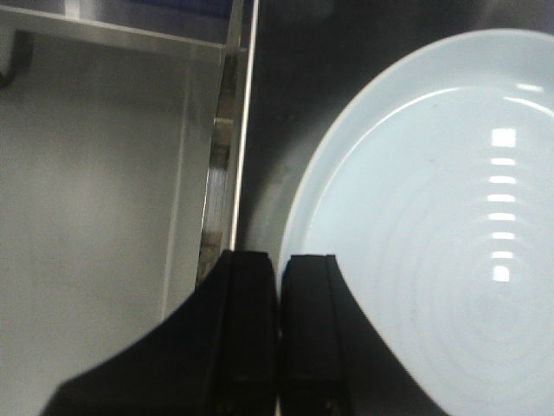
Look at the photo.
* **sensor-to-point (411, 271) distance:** 167 mm
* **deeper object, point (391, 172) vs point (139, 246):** point (139, 246)
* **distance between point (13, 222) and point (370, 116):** 920 mm
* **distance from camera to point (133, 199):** 874 mm
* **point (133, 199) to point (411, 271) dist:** 779 mm
